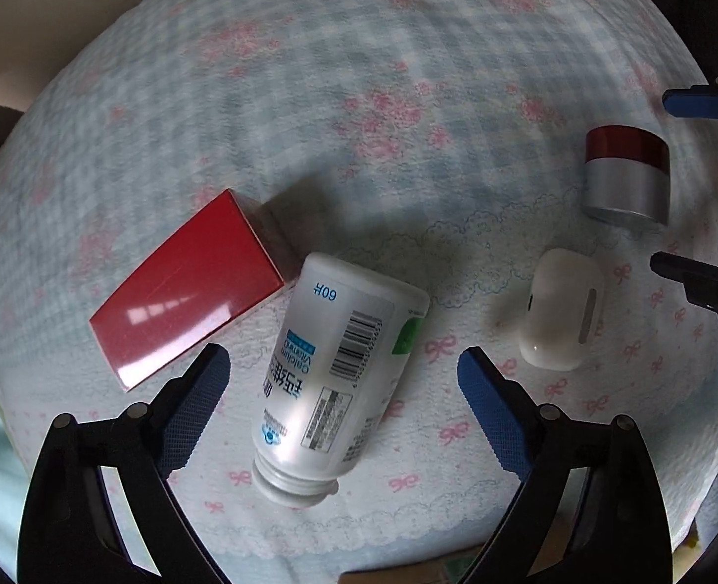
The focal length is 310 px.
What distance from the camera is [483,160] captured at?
0.121 metres

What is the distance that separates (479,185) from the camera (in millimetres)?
123

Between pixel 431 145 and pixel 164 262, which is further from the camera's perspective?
pixel 431 145

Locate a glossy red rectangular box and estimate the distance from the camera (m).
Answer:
[186, 285], 0.095 m

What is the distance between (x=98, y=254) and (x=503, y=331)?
0.741 feet

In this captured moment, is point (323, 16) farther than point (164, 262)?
Yes

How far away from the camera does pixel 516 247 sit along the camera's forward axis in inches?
4.89

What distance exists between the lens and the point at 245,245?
93mm

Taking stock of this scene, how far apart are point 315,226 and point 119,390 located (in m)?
0.159

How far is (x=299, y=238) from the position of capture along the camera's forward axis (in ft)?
0.423

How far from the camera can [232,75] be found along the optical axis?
12.0cm

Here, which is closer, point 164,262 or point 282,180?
point 164,262

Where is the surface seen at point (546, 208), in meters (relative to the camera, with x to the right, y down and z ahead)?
(0.090, -0.037, 0.122)

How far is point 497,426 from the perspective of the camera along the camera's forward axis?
0.254 ft

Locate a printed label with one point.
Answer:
[339,368]

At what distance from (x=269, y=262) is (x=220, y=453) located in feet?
0.384

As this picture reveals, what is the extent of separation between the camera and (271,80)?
0.120 m

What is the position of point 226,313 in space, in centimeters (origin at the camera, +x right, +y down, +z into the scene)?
(-4.4, 0.8, 9.6)

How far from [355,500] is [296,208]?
15.2cm
